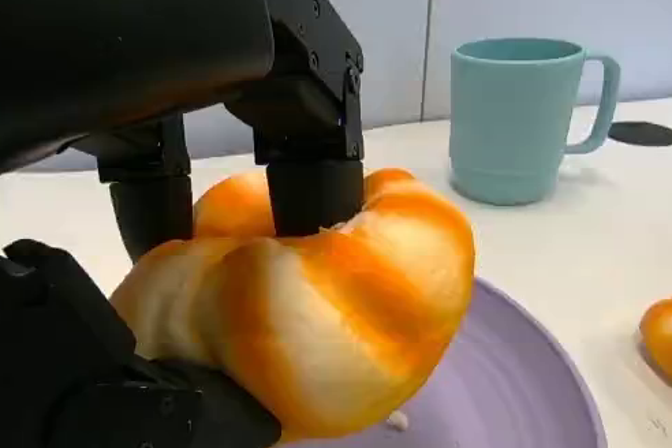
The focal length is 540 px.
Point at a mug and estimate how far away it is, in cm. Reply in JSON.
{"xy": [512, 85], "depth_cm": 31.9}
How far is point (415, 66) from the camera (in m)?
0.488
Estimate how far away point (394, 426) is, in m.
0.208
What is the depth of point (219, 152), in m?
0.508
